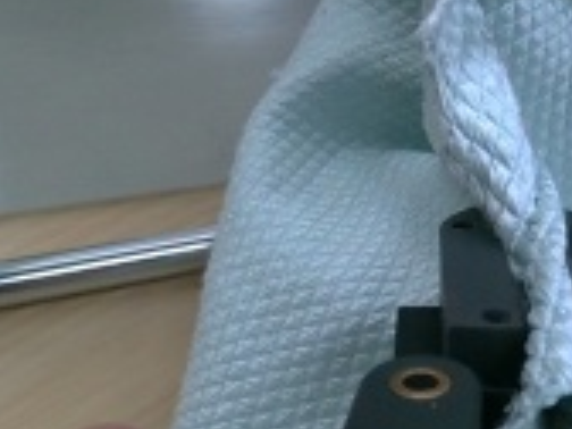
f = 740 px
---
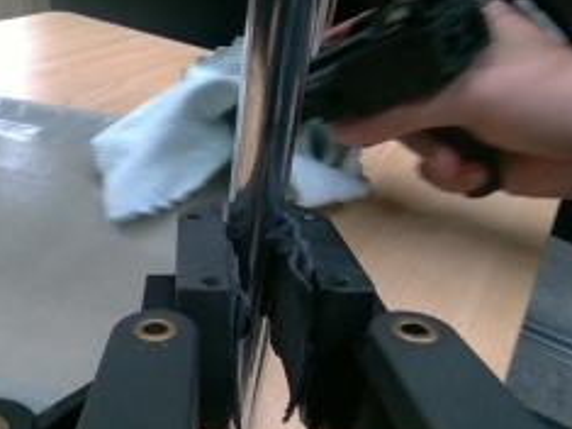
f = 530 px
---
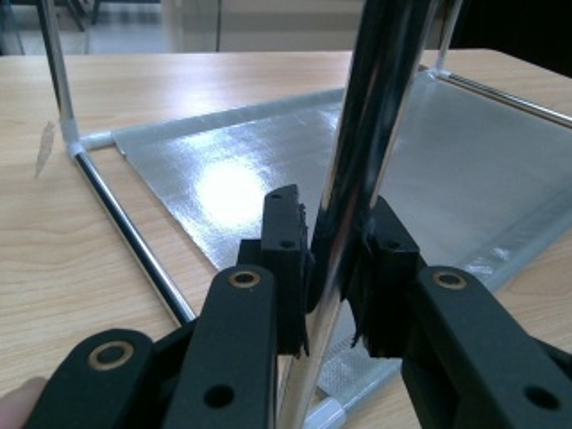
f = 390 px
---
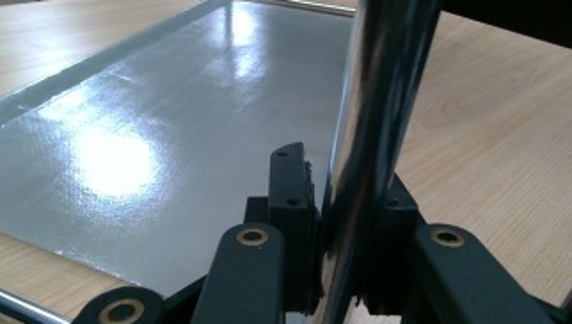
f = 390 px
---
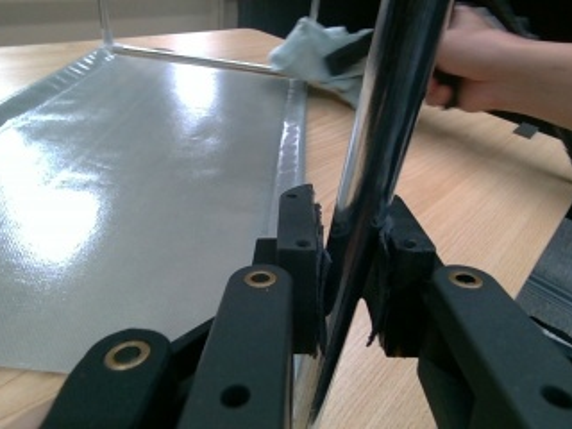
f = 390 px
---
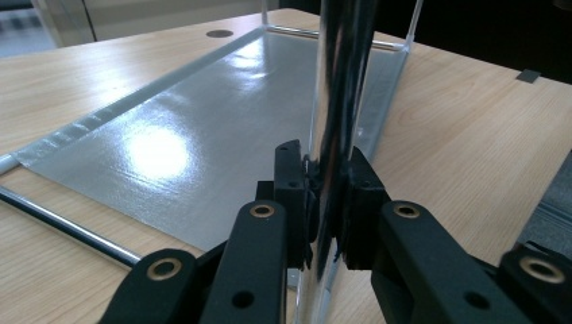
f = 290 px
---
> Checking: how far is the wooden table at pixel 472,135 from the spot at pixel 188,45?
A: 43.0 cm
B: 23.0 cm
A: 43.0 cm
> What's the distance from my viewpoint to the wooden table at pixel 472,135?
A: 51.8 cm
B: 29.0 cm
B: 29.0 cm
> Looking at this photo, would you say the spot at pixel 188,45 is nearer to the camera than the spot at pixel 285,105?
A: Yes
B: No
B: No
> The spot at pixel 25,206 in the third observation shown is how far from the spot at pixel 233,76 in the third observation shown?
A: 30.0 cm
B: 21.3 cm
A: 30.0 cm
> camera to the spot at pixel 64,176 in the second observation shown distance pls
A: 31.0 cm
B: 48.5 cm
A: 31.0 cm
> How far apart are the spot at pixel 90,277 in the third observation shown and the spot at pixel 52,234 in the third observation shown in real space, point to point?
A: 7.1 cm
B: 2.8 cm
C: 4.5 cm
C: 4.5 cm
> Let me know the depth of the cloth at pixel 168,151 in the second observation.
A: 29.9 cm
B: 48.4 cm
A: 29.9 cm
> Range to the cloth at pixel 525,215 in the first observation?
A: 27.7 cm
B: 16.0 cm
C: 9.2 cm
C: 9.2 cm
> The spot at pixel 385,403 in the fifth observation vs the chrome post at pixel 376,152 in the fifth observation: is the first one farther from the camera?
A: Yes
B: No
A: Yes
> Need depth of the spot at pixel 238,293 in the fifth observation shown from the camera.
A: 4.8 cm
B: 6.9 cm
B: 6.9 cm
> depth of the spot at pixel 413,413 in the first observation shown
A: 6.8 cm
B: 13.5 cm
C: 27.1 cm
A: 6.8 cm
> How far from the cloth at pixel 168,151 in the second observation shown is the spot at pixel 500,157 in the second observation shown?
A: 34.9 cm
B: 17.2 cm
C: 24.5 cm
B: 17.2 cm
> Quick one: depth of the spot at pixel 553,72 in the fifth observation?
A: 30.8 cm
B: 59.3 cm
A: 30.8 cm
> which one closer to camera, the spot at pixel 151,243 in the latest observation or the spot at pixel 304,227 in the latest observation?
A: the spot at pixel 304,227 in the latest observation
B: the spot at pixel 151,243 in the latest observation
A: the spot at pixel 304,227 in the latest observation
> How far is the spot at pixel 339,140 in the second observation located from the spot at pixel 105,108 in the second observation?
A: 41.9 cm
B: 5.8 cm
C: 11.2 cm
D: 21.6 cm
D: 21.6 cm
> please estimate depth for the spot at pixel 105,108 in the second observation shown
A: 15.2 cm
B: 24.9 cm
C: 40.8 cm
C: 40.8 cm
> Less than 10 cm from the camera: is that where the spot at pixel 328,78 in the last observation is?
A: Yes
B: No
A: Yes
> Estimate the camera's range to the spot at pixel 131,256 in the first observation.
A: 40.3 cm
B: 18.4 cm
B: 18.4 cm
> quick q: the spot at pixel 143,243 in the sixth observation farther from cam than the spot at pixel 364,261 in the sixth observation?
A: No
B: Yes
B: Yes
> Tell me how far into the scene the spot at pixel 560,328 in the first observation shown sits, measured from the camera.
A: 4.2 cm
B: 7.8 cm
B: 7.8 cm
